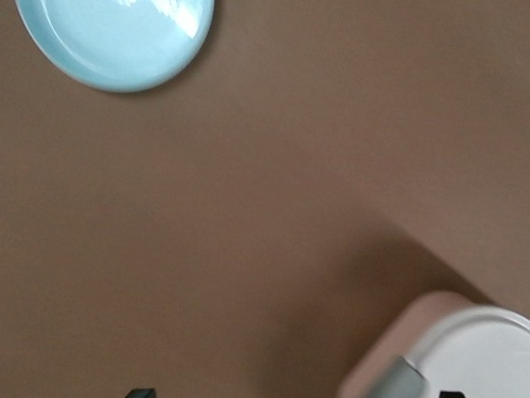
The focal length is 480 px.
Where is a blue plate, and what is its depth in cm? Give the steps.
Pixel: (117, 9)
Edges: (20, 14), (212, 14)
Size in the image = 212 - 20 = 192 px
Real size: about 18.0 cm
Distance = focal length * real size / size in the image = 480 * 18.0 / 192 = 45.0 cm
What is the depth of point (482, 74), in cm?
48.9
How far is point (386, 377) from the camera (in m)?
0.381
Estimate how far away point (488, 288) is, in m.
0.529
